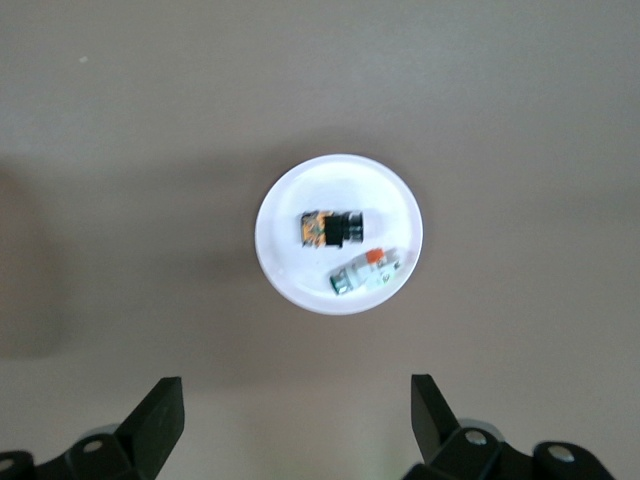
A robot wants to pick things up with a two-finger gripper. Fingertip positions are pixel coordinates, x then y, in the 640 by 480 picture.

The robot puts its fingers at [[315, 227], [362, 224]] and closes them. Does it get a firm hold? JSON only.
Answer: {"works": false, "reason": "finger_hits_object"}

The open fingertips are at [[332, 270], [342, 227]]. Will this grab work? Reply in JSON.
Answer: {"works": false, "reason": "finger_hits_object"}

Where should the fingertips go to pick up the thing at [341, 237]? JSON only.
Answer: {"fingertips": [[330, 202], [332, 251]]}

